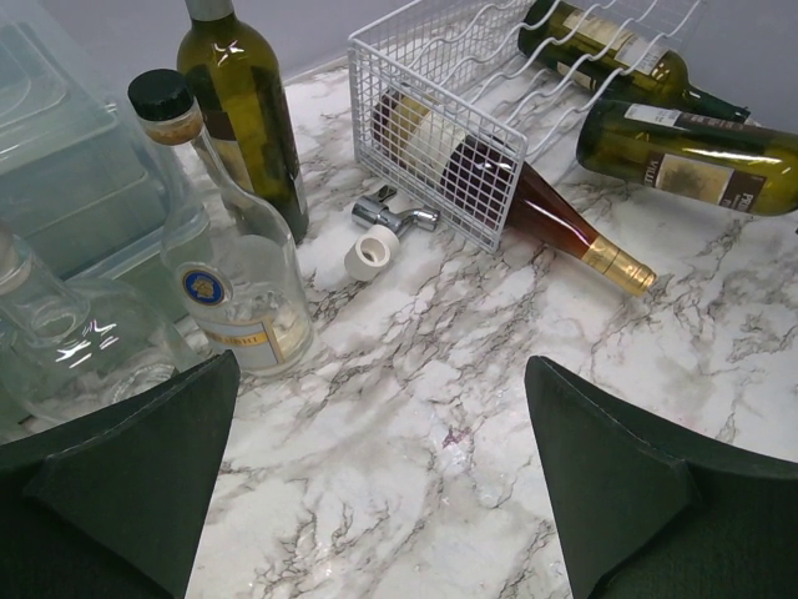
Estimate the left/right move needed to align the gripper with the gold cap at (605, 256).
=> It's 193 millimeters to the right.
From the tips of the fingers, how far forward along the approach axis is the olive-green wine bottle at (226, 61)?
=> Around 268 millimeters to go.
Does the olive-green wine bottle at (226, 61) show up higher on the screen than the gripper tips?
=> Yes.
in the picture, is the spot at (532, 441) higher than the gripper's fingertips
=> No.
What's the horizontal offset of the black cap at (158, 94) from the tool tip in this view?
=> Close to 109 millimeters to the left.
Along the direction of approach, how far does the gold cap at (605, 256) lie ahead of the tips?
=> 242 millimeters along the approach axis.
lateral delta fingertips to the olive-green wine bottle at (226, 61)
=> 117 millimeters to the left or so.
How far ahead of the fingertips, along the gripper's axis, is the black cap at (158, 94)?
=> About 143 millimeters, forward only.
